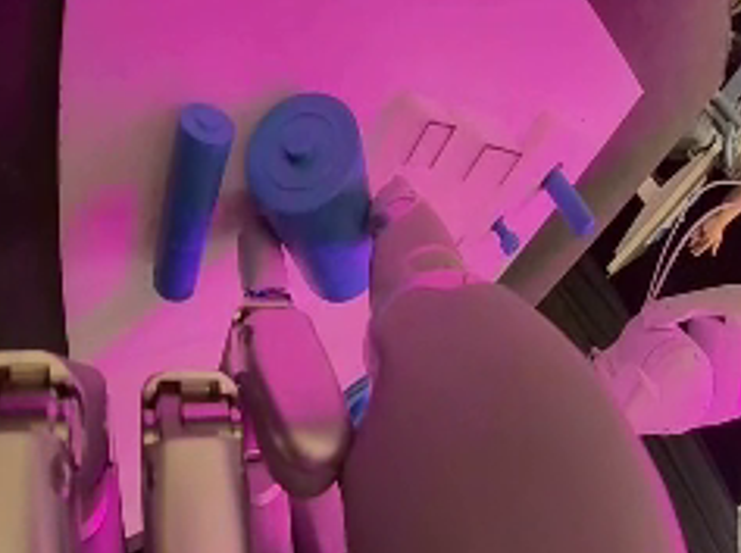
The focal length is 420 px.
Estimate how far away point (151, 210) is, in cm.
11.2
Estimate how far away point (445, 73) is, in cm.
14.7
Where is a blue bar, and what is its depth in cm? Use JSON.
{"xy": [192, 198], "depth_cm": 10.0}
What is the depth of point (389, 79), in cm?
13.3
